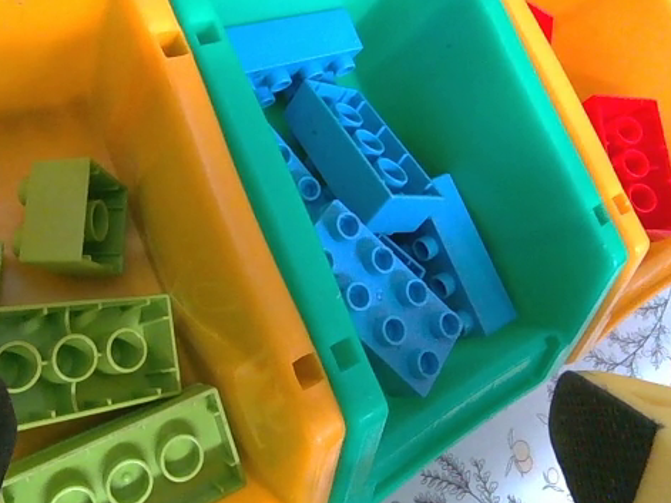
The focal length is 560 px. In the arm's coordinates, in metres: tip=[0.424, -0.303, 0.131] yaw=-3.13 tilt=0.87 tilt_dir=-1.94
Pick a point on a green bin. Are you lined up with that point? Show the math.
Green bin: at (495, 111)
Spot straight below the gripper: (168, 399)
Gap right in the image ≈ 0.106 m
Gap up in the image ≈ 0.098 m
Image right, in the arm's axes = (cos(yaw), sin(yaw)) = (cos(-3.13), sin(-3.13)) = (-1.000, -0.012)
Image up, in the arm's axes = (-sin(yaw), cos(yaw)) = (0.012, -1.000)
Move = gap right × image right + gap up × image up = 0.106 × (-1.000, -0.012) + 0.098 × (0.012, -1.000) = (-0.105, -0.099) m
Goal = tip + move = (0.424, -0.303) + (-0.105, -0.099) = (0.319, -0.402) m
Distance to move = √((-0.105)² + (-0.099)²) = 0.144 m
Lined up (within 0.02 m)? 0.144 ≥ 0.02, so no
